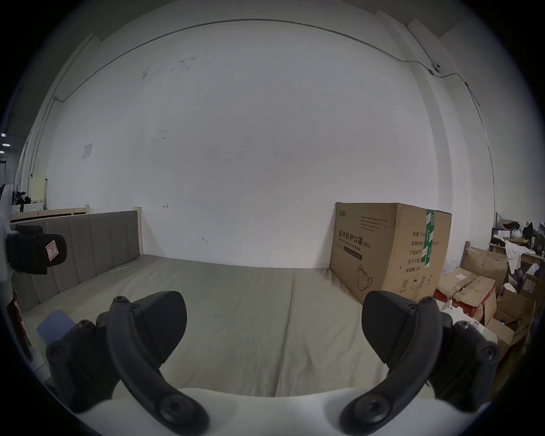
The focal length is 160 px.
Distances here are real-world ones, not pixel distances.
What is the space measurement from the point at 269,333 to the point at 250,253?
66.9 cm

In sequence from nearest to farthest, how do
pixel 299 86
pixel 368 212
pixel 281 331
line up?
pixel 281 331
pixel 368 212
pixel 299 86

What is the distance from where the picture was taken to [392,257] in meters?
0.524

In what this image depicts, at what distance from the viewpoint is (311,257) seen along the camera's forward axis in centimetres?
112.6

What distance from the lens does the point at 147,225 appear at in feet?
3.397

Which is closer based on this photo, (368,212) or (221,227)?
(368,212)

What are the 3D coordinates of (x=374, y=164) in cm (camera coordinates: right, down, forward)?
(82.0, -43.1, 108.2)

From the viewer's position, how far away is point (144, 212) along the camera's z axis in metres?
1.025

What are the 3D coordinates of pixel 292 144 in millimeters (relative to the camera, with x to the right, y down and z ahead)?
(139, -519, 1052)

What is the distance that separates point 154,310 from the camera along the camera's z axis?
0.182 ft

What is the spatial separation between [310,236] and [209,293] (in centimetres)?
75.8

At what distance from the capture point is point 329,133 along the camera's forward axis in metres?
1.052

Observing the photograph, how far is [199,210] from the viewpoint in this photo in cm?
105.6

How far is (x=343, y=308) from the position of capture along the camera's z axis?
2.014 feet

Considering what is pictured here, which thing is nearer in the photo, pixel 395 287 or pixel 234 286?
pixel 395 287

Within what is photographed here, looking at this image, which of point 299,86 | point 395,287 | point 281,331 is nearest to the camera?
point 281,331

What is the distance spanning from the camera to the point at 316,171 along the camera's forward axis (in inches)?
42.48

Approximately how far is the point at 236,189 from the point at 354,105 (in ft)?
3.965

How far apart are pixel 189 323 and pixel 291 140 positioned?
1180 millimetres

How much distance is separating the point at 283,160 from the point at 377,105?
109.0 centimetres

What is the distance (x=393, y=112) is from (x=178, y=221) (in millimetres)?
2118

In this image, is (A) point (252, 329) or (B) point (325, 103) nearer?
(A) point (252, 329)

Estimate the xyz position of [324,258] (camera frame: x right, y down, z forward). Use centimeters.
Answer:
(38.3, 29.8, 113.4)
